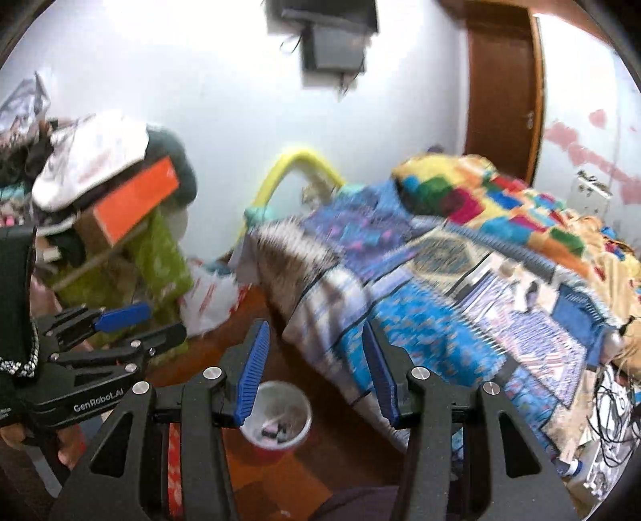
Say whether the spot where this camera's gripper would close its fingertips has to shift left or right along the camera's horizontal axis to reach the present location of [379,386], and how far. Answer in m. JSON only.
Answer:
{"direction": "right", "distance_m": 0.024}

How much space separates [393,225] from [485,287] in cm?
28.0

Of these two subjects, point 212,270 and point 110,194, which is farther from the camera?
point 212,270

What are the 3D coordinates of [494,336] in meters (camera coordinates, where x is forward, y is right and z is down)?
(0.334, 0.317, 0.124)

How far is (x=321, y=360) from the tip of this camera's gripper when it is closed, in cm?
37.5

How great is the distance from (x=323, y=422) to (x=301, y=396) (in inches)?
8.00

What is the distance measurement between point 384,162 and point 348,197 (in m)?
1.149

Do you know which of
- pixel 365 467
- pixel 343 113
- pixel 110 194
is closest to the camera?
pixel 110 194

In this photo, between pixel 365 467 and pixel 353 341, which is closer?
pixel 353 341

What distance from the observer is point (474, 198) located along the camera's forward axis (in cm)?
71.9

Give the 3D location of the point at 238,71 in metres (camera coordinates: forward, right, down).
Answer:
(0.815, -0.329, -0.863)

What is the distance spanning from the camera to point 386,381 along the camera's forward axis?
3.02 inches

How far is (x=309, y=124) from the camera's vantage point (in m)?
1.179

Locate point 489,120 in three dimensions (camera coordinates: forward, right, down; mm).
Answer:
(1873, 1977, -1613)

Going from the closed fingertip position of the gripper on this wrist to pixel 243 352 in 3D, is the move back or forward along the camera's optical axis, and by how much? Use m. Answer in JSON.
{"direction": "back", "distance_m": 0.040}

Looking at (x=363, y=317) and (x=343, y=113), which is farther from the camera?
(x=343, y=113)

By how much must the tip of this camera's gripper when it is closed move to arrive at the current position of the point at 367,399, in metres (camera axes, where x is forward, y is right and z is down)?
(0.253, 0.094, 0.200)

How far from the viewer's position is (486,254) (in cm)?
50.7

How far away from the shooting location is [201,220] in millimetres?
1076

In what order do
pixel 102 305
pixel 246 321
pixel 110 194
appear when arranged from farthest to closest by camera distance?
pixel 246 321, pixel 102 305, pixel 110 194

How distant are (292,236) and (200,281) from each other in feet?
1.755

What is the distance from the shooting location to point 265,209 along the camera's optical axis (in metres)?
1.066

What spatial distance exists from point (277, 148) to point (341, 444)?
1.283m

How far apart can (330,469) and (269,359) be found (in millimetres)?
458

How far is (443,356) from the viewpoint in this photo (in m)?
0.348

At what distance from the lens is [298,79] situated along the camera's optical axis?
3.280ft

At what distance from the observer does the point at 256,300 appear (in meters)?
1.091
